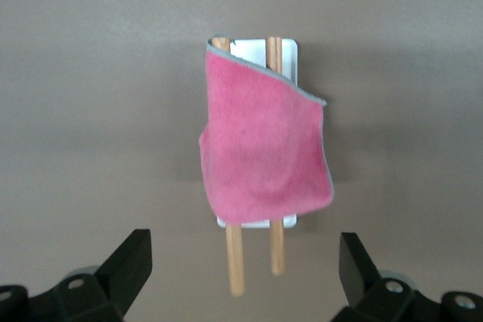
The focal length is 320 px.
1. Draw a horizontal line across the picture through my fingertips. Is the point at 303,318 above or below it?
below
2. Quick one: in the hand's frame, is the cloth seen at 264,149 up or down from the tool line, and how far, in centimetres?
up 3.3 centimetres
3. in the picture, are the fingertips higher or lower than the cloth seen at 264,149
lower
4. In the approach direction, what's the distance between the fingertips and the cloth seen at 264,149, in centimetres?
12.1 centimetres
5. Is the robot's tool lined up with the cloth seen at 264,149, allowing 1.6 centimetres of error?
no
